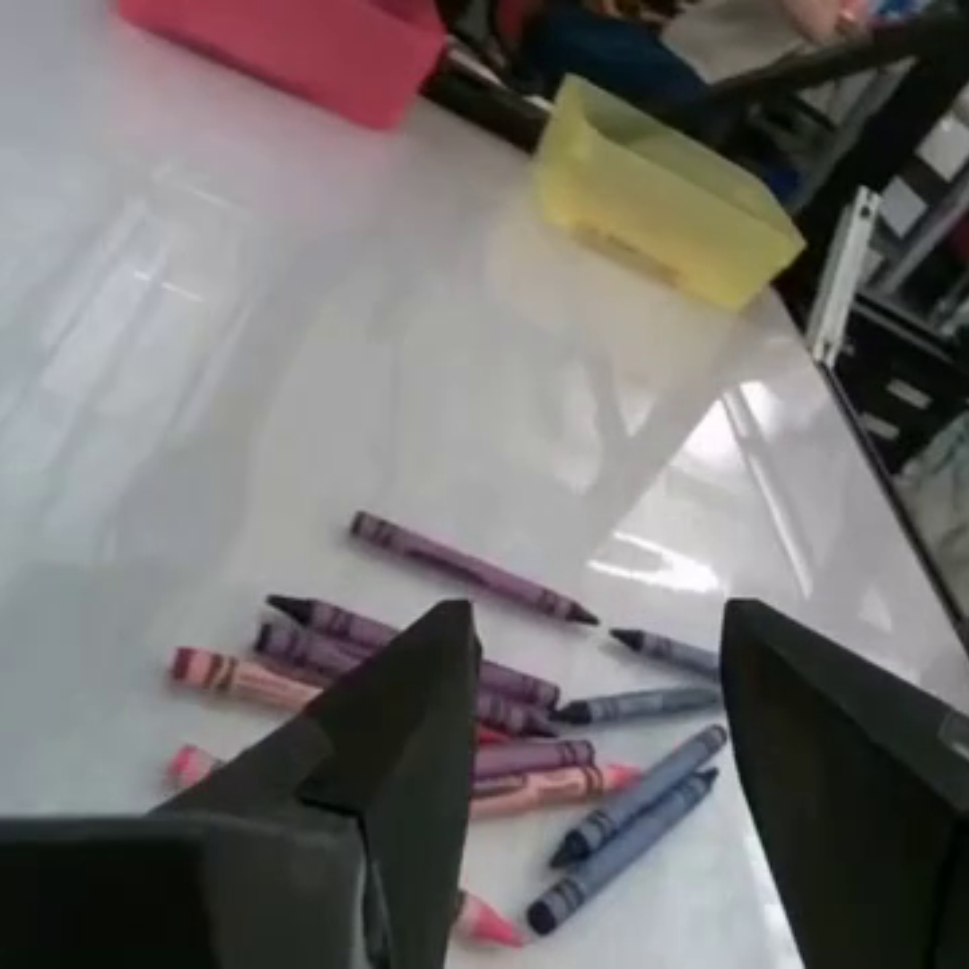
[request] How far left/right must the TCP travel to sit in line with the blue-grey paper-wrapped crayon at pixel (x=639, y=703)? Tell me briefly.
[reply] Should be 2.9 centimetres to the right.
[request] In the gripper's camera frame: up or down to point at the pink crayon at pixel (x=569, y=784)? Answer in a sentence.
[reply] Shift down, then it points at the pink crayon at pixel (x=569, y=784).
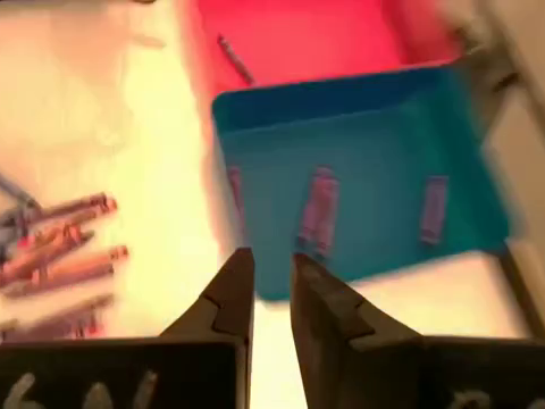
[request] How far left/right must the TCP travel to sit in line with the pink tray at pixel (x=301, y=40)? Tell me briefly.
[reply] Should be 6.0 centimetres to the right.
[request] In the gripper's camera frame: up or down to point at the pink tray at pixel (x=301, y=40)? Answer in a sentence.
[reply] Shift up, then it points at the pink tray at pixel (x=301, y=40).
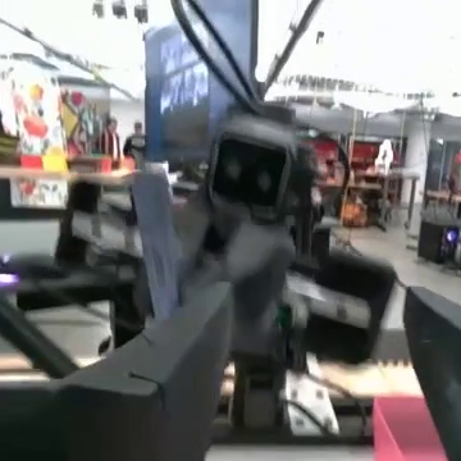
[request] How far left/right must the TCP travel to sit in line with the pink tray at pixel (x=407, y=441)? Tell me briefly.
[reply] Should be 11.9 centimetres to the right.
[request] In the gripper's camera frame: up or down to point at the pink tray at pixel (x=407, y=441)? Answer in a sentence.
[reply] Shift down, then it points at the pink tray at pixel (x=407, y=441).
